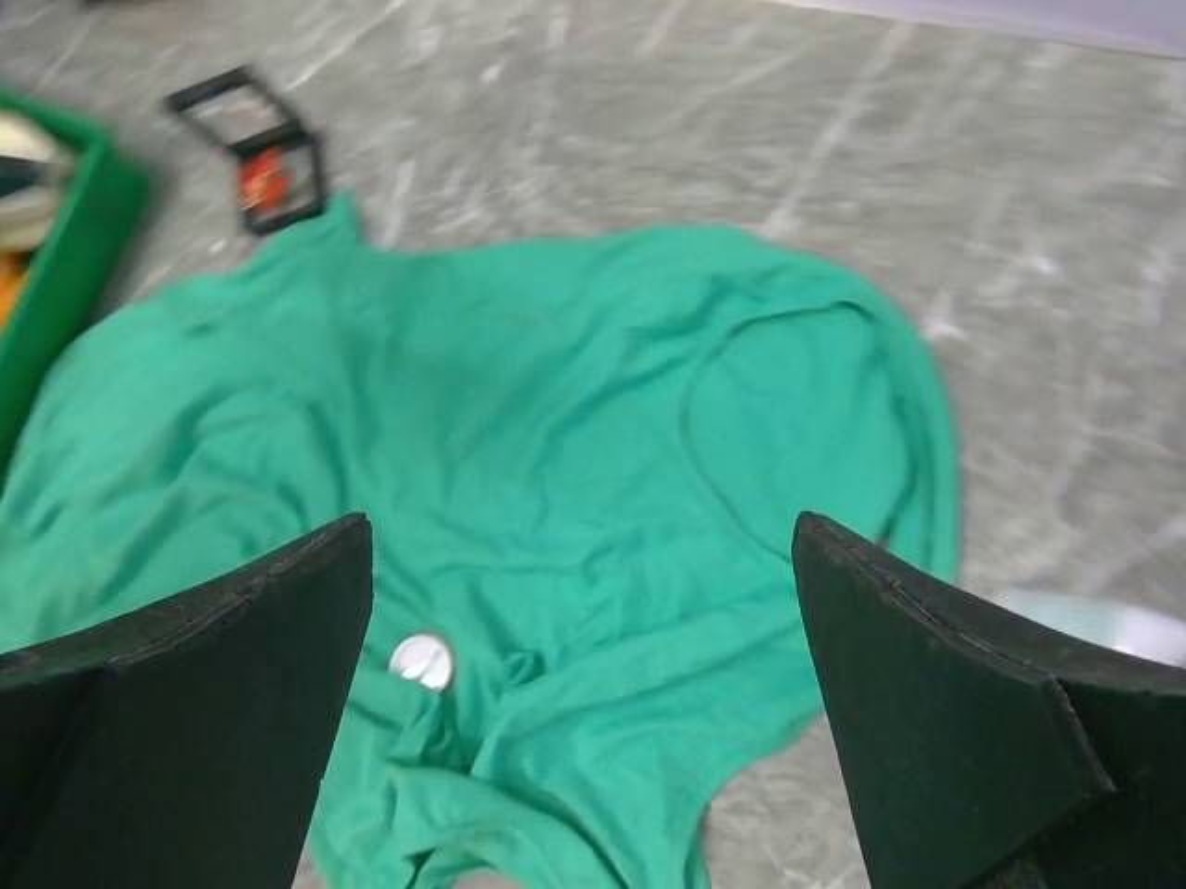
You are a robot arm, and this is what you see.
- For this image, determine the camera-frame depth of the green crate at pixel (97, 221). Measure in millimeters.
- That's 551 millimeters.
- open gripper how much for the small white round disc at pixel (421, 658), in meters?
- Something like 0.040 meters.
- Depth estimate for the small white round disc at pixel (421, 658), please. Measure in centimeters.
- Somewhere near 47.6 centimeters.
